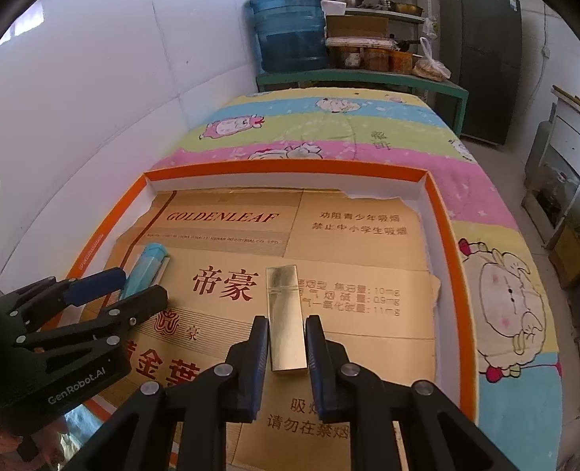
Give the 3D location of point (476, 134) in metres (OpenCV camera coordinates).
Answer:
(1.474, -0.862, 1.400)

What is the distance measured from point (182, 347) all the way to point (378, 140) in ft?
1.052

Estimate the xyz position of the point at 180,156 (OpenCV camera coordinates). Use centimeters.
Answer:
(-16.8, -12.6, 33.6)

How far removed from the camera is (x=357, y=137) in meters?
0.307

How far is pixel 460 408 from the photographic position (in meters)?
0.072

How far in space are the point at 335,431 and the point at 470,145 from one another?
2.056 metres

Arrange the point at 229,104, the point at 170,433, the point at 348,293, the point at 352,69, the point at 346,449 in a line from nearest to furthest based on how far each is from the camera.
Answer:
the point at 170,433
the point at 346,449
the point at 348,293
the point at 229,104
the point at 352,69

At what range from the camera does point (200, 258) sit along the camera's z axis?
0.177 metres

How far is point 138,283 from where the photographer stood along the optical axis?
0.153 meters

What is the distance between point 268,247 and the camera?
0.178 metres

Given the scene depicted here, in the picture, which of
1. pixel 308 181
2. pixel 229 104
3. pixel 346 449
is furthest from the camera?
pixel 229 104

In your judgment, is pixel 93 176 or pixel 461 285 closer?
pixel 461 285

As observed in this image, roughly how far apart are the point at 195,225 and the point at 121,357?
0.144 m

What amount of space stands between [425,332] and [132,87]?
0.476 meters

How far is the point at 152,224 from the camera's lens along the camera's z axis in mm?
221

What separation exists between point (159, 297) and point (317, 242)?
119 mm

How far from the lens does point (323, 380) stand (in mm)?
71

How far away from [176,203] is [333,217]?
166 mm

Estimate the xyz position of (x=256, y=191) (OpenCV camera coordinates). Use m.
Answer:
(-0.032, -0.042, 0.230)

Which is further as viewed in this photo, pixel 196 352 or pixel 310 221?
pixel 310 221

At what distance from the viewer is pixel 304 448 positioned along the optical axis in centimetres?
8.6

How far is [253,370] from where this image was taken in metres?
0.075

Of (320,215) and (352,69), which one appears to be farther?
(352,69)
